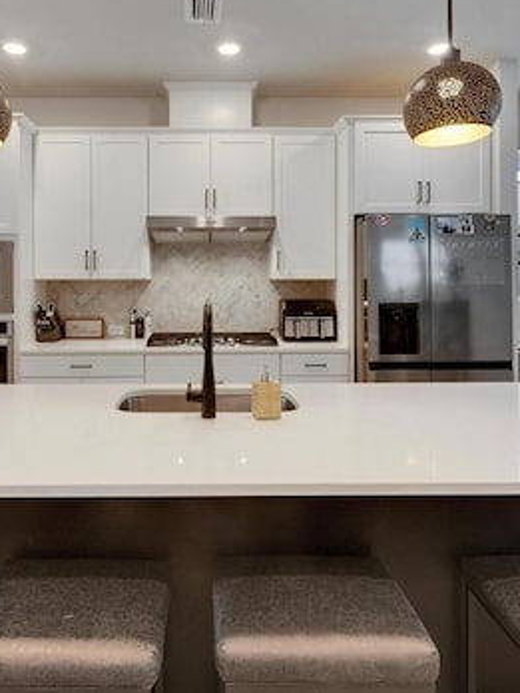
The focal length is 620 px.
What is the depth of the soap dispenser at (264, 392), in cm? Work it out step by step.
Edge pixels: (266, 369), (266, 420)
Real size ≈ 14.9 cm
Size in pixels = 420 - 369 = 51 px
Depth = focal length × real size / size in pixels = 620 × 14.9 / 51 = 181.1 cm
